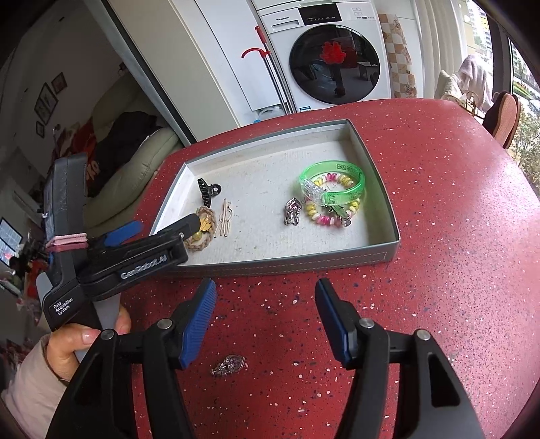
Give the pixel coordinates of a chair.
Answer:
(505, 115)

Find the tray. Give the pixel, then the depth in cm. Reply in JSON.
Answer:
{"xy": [287, 265], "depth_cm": 17.9}

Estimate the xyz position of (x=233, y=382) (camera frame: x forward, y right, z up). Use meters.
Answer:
(0.154, -0.028, -0.140)

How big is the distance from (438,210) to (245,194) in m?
0.25

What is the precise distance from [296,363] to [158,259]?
0.14 meters

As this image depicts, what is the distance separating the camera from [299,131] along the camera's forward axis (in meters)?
0.29

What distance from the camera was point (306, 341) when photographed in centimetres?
15.7

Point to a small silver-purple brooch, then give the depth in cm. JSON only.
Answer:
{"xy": [230, 365], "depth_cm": 16.0}

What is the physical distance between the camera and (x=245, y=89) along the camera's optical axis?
1.03 metres

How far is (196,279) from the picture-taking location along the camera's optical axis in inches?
9.32

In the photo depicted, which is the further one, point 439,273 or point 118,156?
point 118,156

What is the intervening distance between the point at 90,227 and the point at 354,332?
60.67 inches

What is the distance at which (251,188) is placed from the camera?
0.936 ft

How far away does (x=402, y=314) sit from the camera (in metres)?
0.14

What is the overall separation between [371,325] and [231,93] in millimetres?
1120

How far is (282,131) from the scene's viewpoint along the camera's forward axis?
0.29 meters

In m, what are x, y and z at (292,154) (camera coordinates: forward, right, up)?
(0.301, 0.043, 0.116)

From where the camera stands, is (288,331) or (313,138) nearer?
(288,331)

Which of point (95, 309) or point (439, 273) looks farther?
point (439, 273)

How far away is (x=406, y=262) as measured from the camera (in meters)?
0.16
